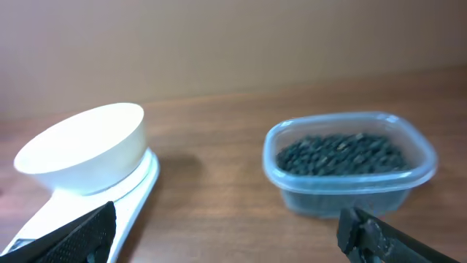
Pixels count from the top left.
Which of the bowl located at (80, 149) or the beads located at (339, 155) is nearest the gripper's fingertips?
Answer:
The beads
